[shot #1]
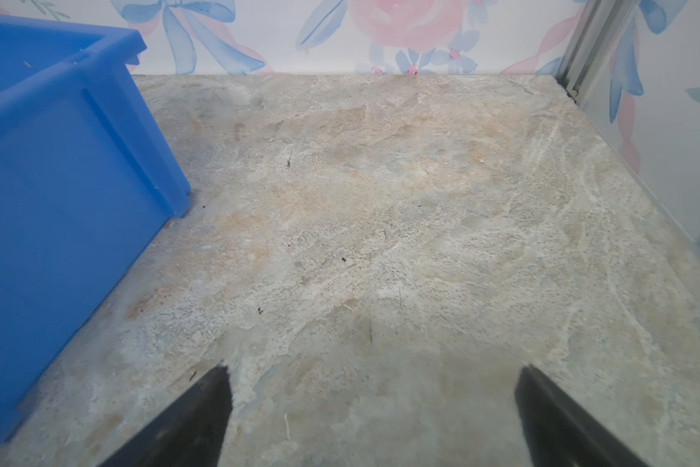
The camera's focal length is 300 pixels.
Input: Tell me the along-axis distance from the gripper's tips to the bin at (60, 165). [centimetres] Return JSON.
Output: {"answer_cm": 8.0}
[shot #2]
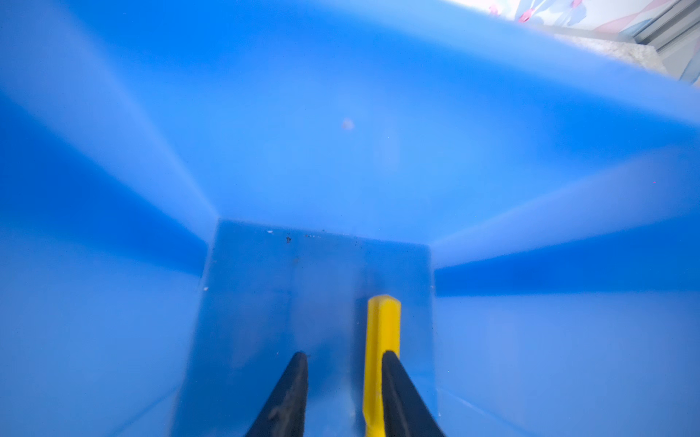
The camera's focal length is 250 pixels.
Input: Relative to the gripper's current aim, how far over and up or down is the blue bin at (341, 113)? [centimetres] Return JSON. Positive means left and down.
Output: {"left_cm": 0.0, "down_cm": -8.3}
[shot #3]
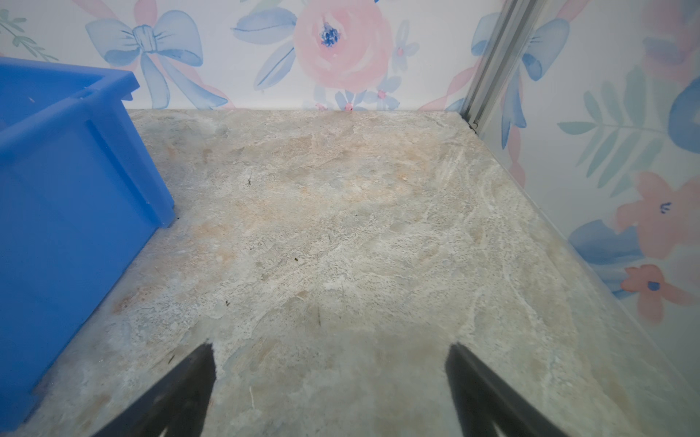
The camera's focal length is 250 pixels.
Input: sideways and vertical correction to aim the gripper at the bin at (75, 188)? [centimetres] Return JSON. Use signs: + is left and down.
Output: {"left_cm": 15.8, "down_cm": -3.4}
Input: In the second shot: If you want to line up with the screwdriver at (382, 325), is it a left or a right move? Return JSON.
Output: {"answer": "right"}
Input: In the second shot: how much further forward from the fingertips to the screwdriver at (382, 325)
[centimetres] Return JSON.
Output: {"answer_cm": 2.3}
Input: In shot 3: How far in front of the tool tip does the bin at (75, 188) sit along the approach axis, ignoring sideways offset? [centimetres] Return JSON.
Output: {"answer_cm": 8.3}
